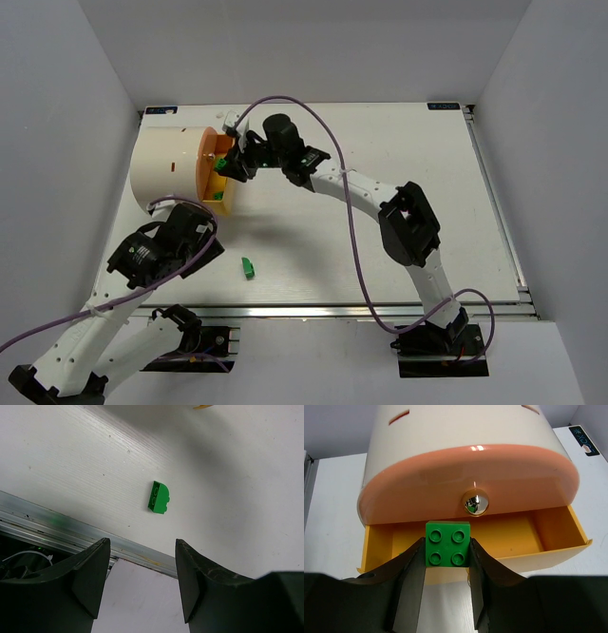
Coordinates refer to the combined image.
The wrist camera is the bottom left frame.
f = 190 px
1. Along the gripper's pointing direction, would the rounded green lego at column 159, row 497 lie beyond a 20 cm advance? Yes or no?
No.
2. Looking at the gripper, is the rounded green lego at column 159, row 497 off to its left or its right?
right
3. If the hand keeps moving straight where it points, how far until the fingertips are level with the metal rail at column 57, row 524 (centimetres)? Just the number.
9.9
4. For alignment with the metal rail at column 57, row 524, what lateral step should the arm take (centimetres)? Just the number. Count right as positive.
-13.9
